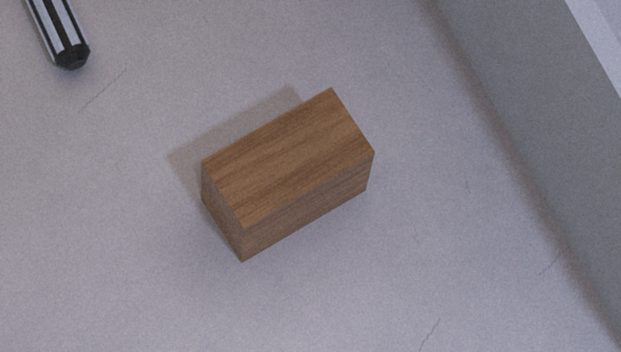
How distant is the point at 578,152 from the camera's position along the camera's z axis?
2.208 ft

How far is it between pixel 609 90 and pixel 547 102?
0.062 metres

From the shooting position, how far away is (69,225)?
718mm

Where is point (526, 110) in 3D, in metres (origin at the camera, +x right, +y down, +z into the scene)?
(0.076, -0.023, 0.707)

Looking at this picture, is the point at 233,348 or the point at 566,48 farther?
the point at 233,348

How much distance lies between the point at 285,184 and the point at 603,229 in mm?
109

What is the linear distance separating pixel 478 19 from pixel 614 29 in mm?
64

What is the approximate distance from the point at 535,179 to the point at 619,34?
0.066 meters

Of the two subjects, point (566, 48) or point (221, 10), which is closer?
point (566, 48)

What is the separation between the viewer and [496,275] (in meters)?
0.720

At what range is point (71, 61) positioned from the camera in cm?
72.6

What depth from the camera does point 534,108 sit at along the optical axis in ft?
2.286

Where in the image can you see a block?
(285, 174)

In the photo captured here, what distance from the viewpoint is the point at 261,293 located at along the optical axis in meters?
0.713

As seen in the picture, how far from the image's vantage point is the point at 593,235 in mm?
695

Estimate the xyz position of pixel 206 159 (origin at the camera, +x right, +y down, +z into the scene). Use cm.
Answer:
(-3.5, -0.6, 68.4)

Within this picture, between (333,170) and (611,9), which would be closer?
(333,170)

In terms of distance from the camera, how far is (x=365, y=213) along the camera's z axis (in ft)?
2.378
